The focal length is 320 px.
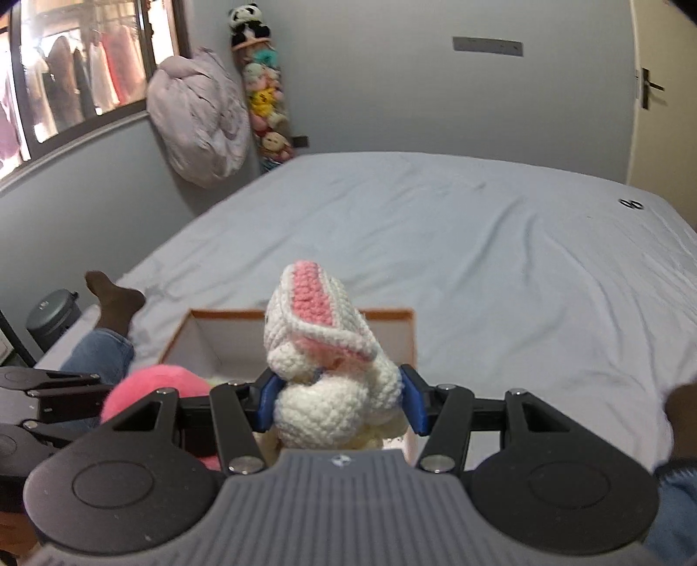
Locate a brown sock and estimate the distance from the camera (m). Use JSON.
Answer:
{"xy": [116, 300], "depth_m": 0.600}

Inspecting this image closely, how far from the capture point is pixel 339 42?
1681 millimetres

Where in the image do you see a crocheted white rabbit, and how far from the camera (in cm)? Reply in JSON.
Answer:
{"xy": [323, 370], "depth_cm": 10.9}

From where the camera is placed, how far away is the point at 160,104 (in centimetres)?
134.8

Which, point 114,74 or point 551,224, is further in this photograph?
point 114,74

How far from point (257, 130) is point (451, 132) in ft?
4.19

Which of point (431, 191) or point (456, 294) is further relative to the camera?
point (431, 191)

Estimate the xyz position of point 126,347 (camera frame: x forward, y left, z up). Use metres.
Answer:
(0.486, 0.383, -0.094)

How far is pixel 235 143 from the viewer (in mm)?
1753

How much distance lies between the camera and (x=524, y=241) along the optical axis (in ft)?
2.09

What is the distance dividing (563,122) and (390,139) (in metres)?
1.13

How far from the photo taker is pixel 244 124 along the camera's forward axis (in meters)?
1.77

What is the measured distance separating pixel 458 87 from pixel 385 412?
2.03 metres

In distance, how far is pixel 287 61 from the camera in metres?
1.90

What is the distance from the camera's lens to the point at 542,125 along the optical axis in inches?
55.97

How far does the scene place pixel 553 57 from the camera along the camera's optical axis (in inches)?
44.82

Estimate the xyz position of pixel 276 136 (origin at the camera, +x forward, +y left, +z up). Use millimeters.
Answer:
(2048, 450, 1099)

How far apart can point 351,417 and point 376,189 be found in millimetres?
910
